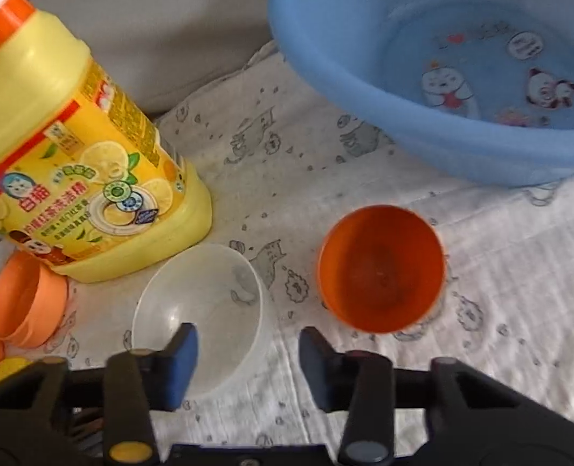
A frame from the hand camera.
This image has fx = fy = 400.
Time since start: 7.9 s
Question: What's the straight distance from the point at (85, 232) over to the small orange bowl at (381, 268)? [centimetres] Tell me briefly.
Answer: About 19.0 cm.

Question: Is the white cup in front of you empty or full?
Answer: The white cup is empty.

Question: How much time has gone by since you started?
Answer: 7.9 seconds have gone by since I started.

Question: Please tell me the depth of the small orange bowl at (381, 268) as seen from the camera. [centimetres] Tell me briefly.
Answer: Estimated at 21.8 cm.

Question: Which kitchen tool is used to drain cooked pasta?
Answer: A colander

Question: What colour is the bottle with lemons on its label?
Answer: The bottle is yellow.

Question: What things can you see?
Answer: A bottle, a basin, cups, a patterned cloth and gripper fingers

